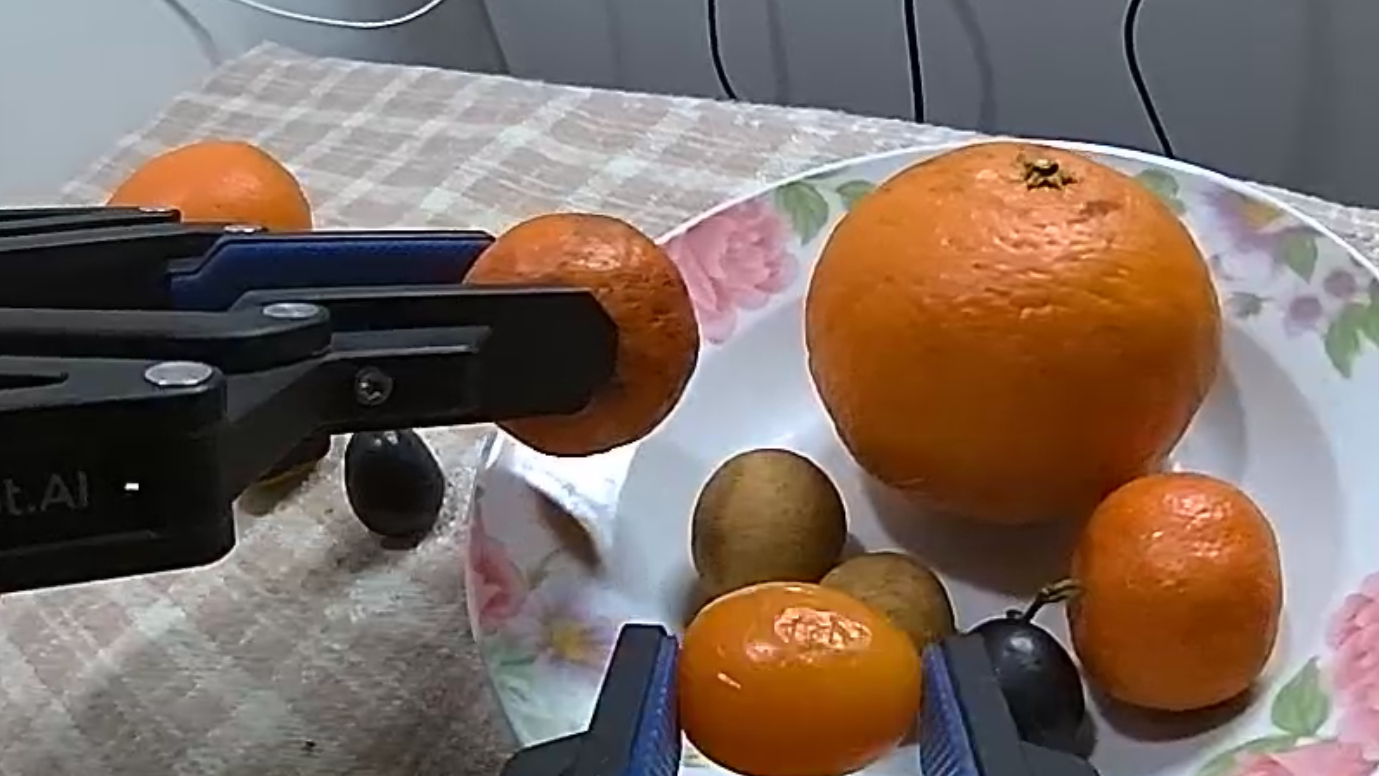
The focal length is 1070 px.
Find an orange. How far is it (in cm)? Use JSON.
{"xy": [1017, 326], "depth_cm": 16.3}
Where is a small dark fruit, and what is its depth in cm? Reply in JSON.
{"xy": [392, 475], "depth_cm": 22.3}
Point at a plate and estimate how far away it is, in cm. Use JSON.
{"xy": [1334, 413], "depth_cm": 18.2}
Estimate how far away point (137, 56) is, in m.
0.46
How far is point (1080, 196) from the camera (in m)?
0.17
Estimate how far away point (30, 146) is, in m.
0.42
